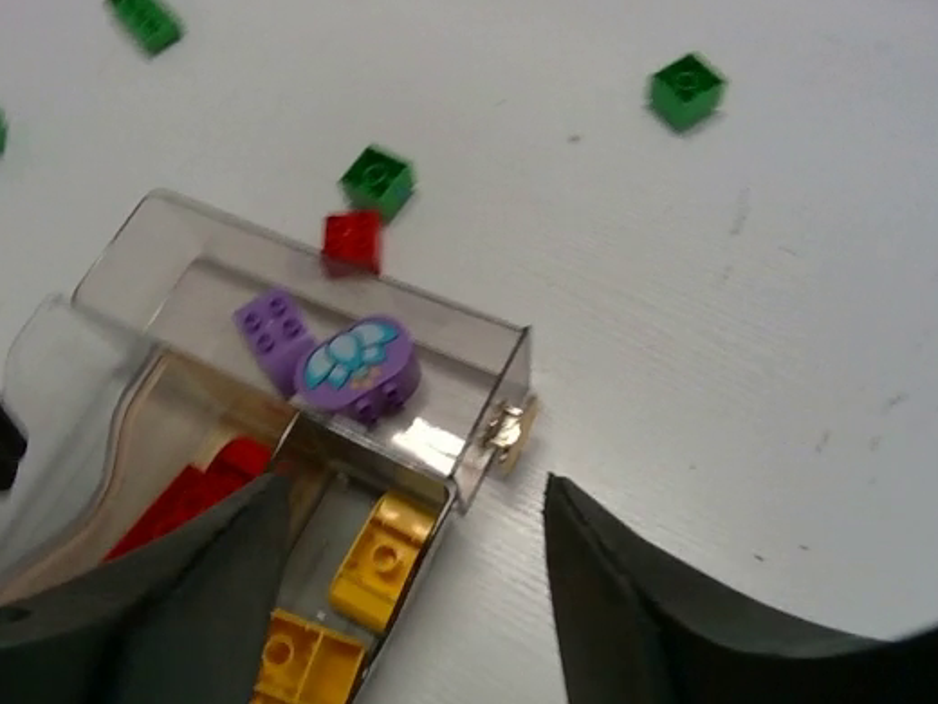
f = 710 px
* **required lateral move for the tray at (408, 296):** left
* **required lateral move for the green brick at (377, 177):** left
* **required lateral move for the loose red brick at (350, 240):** left
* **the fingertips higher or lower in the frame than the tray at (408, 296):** lower
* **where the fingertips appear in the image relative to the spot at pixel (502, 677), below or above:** above
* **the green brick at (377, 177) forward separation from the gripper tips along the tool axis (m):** 0.297
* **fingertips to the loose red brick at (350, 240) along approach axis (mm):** 250
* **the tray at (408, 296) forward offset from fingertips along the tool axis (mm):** 184
